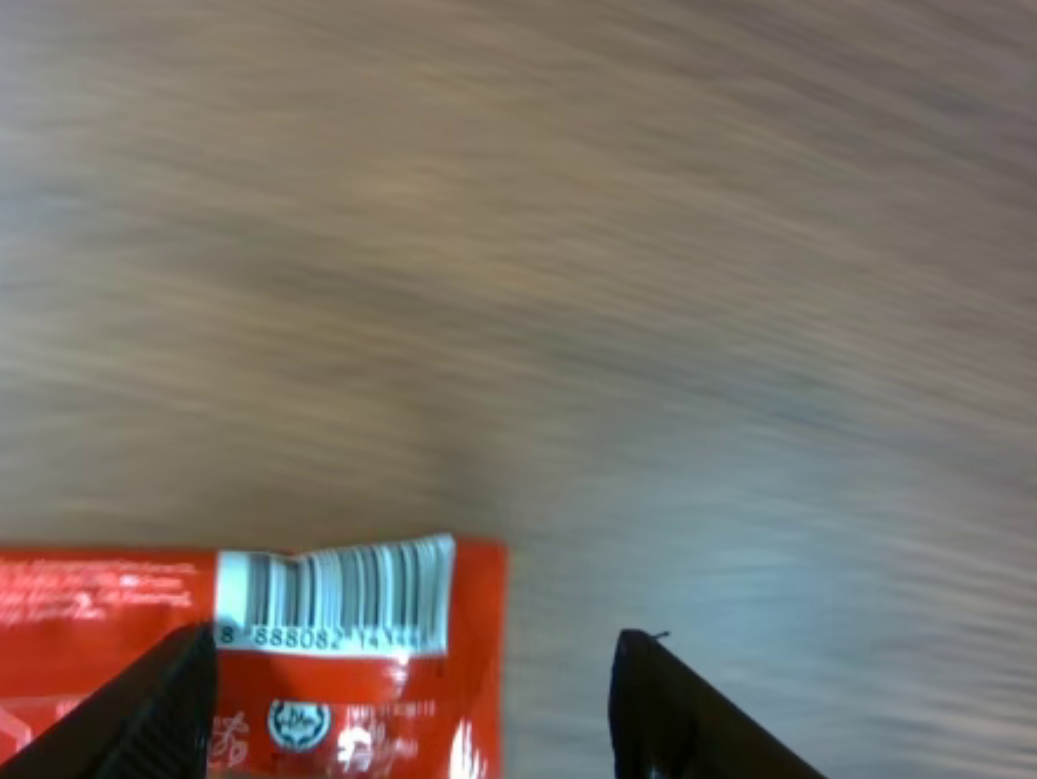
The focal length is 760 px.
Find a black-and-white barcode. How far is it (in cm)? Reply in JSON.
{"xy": [339, 601], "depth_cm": 9.6}
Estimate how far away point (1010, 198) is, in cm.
13.7
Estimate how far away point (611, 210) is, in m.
0.118
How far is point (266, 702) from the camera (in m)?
0.094
